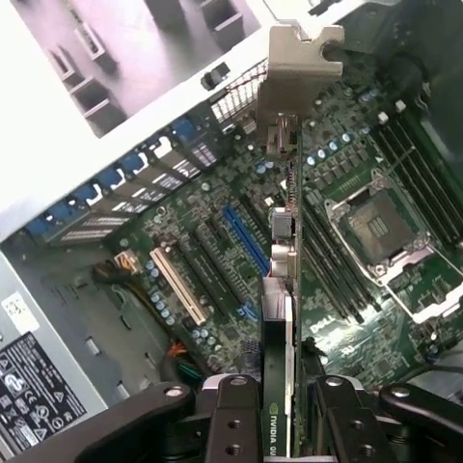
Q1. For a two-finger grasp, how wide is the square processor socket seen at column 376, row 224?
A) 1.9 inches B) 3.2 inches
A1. A

